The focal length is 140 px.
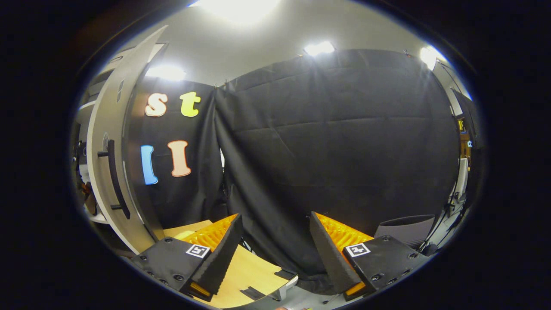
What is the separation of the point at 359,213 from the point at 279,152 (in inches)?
22.56

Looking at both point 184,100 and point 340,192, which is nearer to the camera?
point 340,192

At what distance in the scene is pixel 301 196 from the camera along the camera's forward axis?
0.70 meters

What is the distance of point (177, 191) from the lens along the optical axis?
31.12 inches

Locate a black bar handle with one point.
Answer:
[112, 176]

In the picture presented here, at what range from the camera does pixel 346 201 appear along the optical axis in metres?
0.58

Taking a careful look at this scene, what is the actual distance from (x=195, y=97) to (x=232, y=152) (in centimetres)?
69.6

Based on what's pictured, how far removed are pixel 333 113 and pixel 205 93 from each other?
1149 mm

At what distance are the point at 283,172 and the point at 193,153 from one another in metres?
0.75

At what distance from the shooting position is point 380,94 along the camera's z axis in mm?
446

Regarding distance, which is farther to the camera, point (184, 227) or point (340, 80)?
point (184, 227)

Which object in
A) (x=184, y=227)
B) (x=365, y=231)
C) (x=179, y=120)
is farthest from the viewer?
(x=179, y=120)

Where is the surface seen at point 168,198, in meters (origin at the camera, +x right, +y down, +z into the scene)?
(-0.749, 0.317, 0.697)

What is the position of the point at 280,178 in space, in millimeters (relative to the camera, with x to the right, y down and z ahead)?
(24, 133, 765)

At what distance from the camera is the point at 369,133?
506 mm

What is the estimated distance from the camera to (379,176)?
49.1 centimetres

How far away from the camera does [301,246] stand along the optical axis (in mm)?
695

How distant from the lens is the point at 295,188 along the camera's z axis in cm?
72.0
